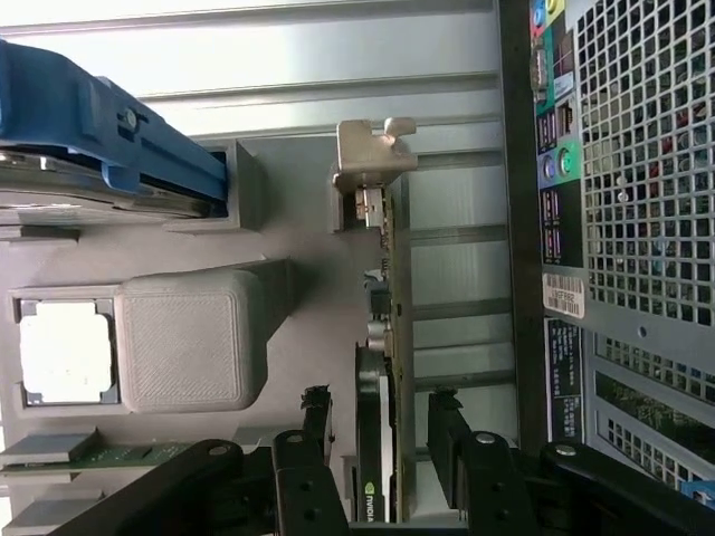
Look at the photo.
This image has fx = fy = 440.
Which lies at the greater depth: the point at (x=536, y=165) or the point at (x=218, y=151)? The point at (x=536, y=165).
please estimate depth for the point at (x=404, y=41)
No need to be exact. 23 cm.
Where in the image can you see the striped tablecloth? Striped tablecloth not found.
